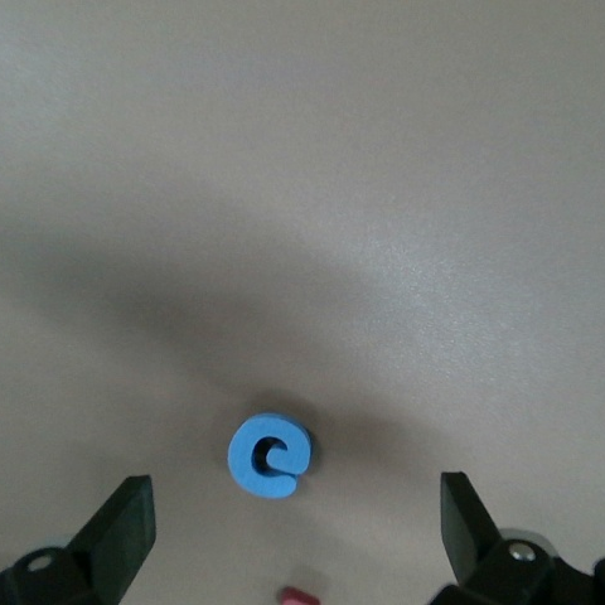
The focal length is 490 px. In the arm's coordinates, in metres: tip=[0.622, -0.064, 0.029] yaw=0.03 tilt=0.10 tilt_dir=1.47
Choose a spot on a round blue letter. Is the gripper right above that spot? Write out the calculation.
Round blue letter: at (269, 458)
Spot straight below the gripper: (301, 456)
Error right in the image ≈ -0.012 m
Error up in the image ≈ -0.001 m
Image right, in the arm's axes = (cos(yaw), sin(yaw)) = (cos(0.03), sin(0.03)) = (1.000, 0.030)
Image up, in the arm's axes = (-sin(yaw), cos(yaw)) = (-0.030, 1.000)
Move = error right × image right + error up × image up = -0.012 × (1.000, 0.030) + (-0.001) × (-0.030, 1.000) = (-0.012, -0.001) m
Goal = tip + move = (0.622, -0.064) + (-0.012, -0.001) = (0.610, -0.065) m
Length of the move = √((-0.012)² + (-0.001)²) = 0.012 m
Lined up (within 0.02 m)? 0.012 < 0.02, so yes
